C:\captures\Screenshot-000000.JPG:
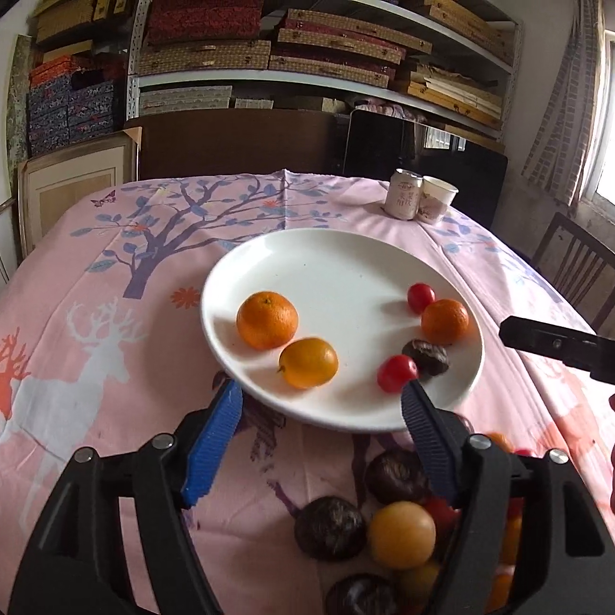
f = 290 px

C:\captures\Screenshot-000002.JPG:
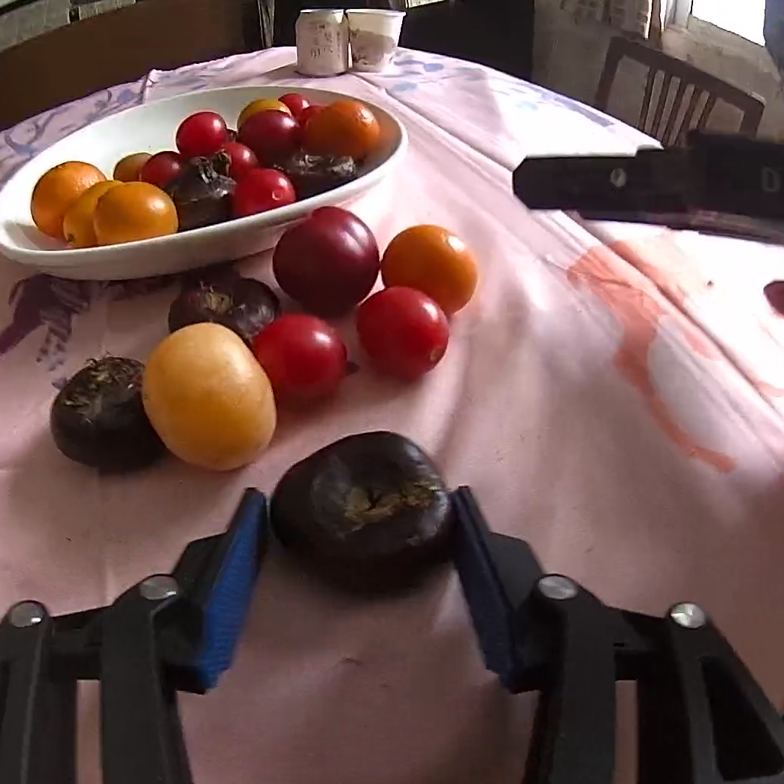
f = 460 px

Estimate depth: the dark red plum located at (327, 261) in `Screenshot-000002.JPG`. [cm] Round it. 16 centimetres
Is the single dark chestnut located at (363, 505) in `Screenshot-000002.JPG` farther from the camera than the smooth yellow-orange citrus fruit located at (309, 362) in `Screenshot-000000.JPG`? no
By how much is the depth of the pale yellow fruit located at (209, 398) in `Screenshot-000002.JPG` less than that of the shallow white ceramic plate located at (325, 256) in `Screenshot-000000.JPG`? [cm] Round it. 23 centimetres
